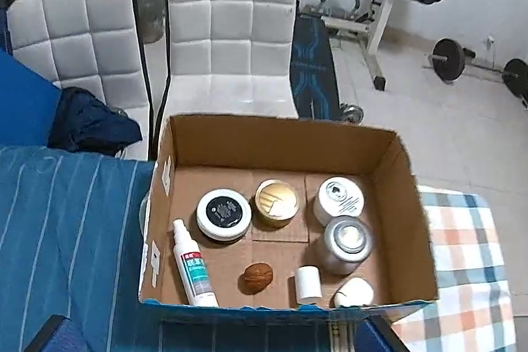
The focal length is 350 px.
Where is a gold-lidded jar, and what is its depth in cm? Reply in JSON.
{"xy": [276, 200], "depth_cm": 49.5}
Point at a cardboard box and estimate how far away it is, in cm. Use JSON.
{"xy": [206, 151], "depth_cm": 52.0}
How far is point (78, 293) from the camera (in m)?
0.453
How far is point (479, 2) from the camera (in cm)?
153.2
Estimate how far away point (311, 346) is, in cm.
42.7
